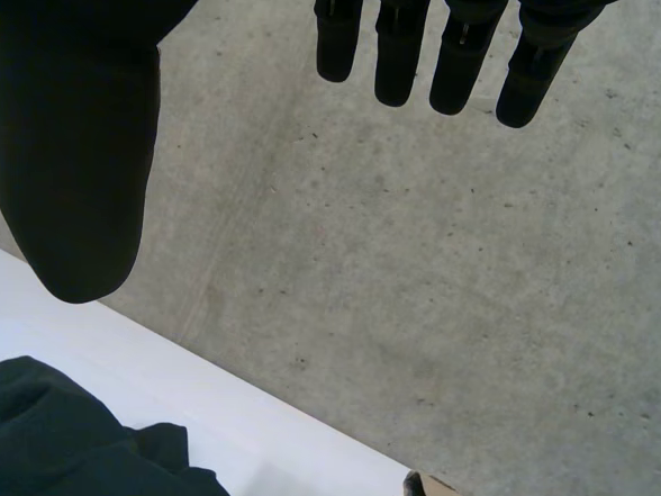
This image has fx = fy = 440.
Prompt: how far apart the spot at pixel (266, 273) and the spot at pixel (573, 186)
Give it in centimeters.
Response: Straight line: 49.5 cm.

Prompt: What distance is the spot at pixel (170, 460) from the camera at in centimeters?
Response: Roughly 48.3 cm from the viewpoint.

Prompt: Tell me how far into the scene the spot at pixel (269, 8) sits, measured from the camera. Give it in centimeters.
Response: The camera is 71.8 cm from the spot at pixel (269, 8).

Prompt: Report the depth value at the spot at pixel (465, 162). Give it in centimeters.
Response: About 68.5 cm from the camera.

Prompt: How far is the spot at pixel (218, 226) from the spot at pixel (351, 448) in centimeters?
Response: Straight line: 41.9 cm.

